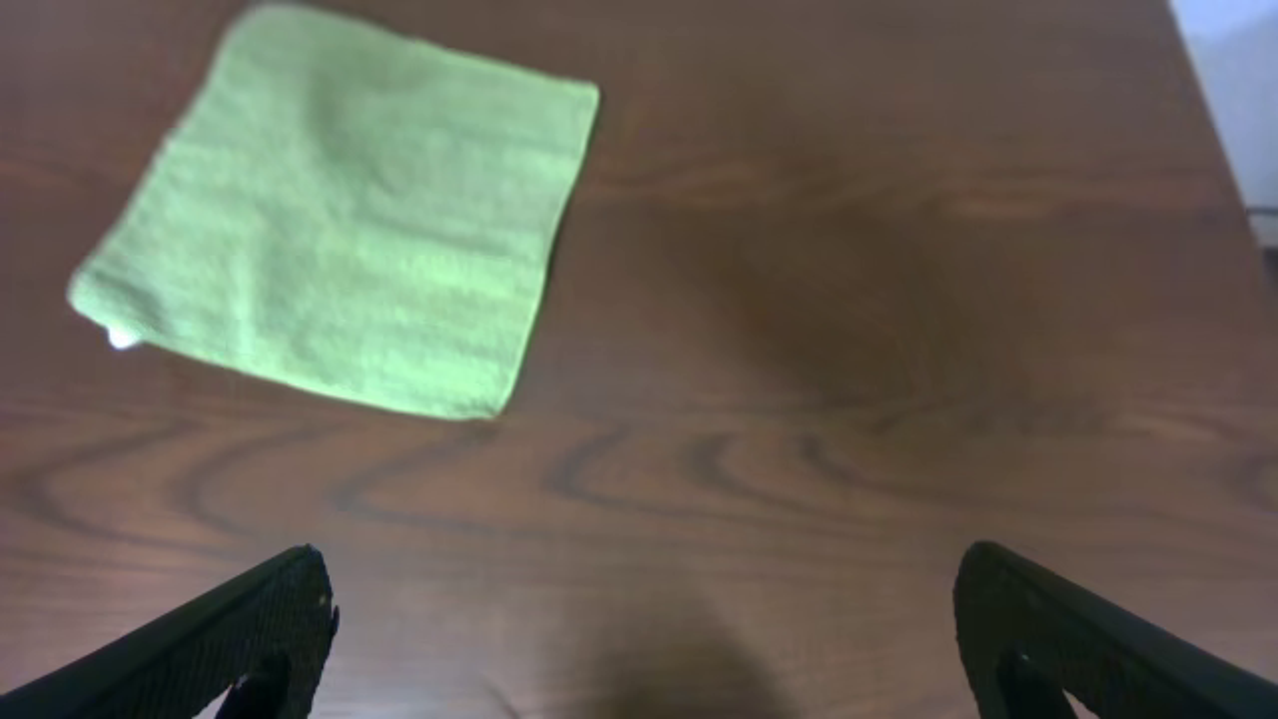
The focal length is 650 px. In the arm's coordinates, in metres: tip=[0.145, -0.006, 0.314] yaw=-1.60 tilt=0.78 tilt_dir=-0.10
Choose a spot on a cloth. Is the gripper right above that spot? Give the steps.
Cloth: pixel (322, 256)
Spot straight below the gripper: (598, 594)
Offset right in the image: about -0.204 m
Offset up in the image: about 0.224 m
Image right, in the arm's axes = (cos(yaw), sin(yaw)) = (cos(-1.60), sin(-1.60)) = (-0.029, -1.000)
Image up, in the arm's axes = (-sin(yaw), cos(yaw)) = (1.000, -0.029)
Move = offset right * image right + offset up * image up = -0.204 * (-0.029, -1.000) + 0.224 * (1.000, -0.029) = (0.230, 0.198) m
Target = tip + move = (0.145, -0.006) + (0.230, 0.198) = (0.375, 0.192) m
Distance to move = sqrt(0.230^2 + 0.198^2) = 0.303 m
Lined up (within 0.02 m)? 0.303 >= 0.02, so no
